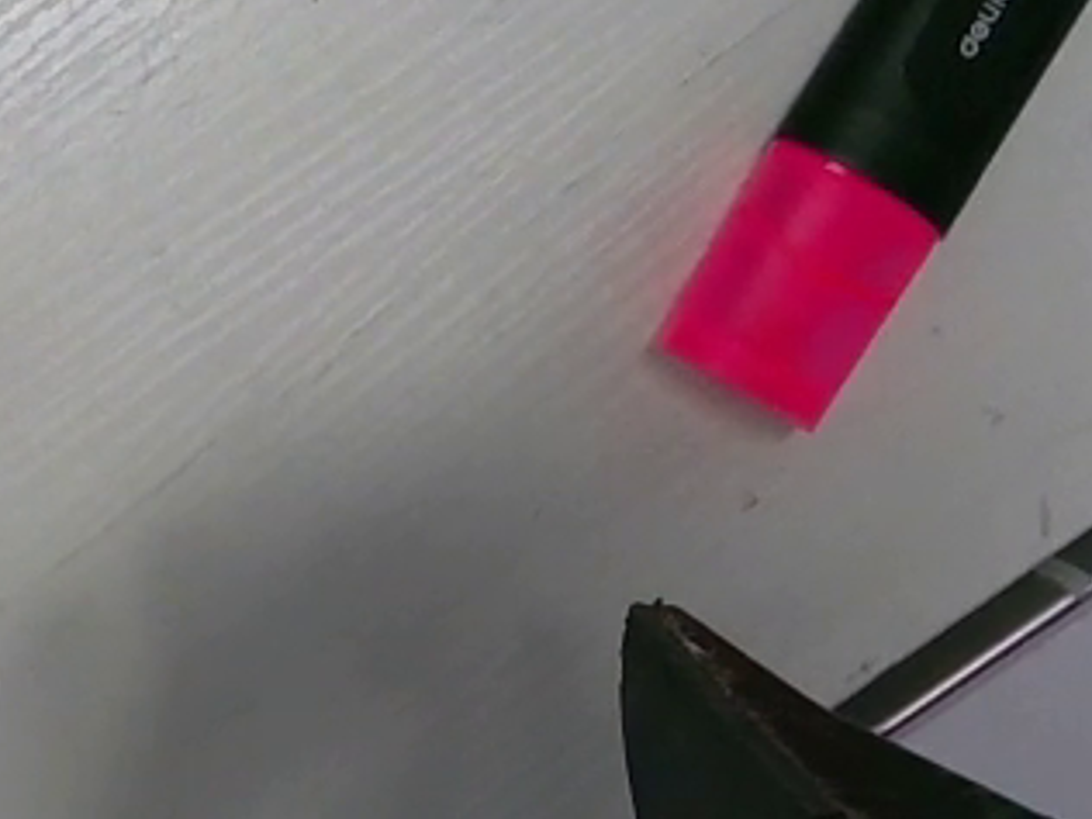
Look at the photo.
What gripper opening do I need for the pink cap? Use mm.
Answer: Maybe 25 mm.
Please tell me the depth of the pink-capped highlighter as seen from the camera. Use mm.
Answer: Roughly 177 mm.
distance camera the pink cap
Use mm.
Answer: Estimated at 180 mm.
